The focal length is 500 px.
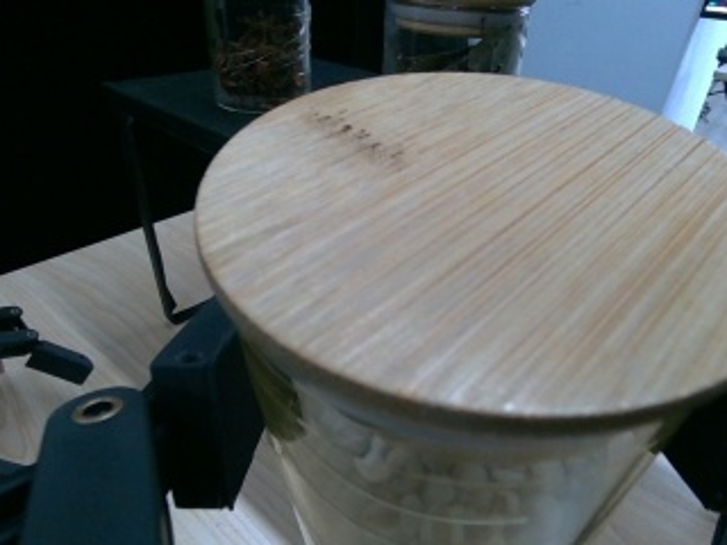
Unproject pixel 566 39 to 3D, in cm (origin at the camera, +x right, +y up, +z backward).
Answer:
(66.8, 76.5, -156.3)

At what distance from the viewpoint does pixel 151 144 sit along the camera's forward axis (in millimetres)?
1197

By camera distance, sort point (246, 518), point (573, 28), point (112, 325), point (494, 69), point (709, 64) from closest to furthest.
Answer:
point (494, 69), point (246, 518), point (112, 325), point (573, 28), point (709, 64)

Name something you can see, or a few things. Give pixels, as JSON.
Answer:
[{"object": "jar", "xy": [491, 478]}]

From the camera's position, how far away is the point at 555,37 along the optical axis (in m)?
1.582

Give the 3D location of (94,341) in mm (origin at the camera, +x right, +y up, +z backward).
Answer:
(-242, -63, -465)

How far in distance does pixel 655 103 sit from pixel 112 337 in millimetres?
1667

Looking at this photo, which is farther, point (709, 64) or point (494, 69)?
point (709, 64)

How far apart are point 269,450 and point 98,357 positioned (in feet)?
0.620

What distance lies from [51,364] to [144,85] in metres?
0.214

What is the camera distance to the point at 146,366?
17.19 inches

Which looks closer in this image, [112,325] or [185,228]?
[112,325]

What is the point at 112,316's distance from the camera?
0.494 m

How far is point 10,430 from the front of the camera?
1.257 ft

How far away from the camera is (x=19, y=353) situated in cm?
36.4

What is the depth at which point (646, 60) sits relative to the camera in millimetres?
1463

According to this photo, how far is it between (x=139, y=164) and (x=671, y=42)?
1611 mm

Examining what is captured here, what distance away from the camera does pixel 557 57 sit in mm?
1611
